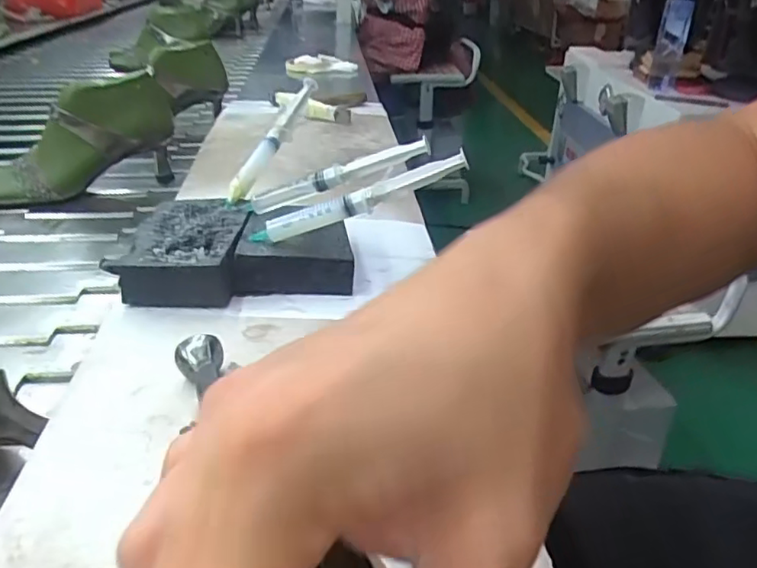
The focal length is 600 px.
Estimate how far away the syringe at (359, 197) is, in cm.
43.3
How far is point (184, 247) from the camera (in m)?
0.46
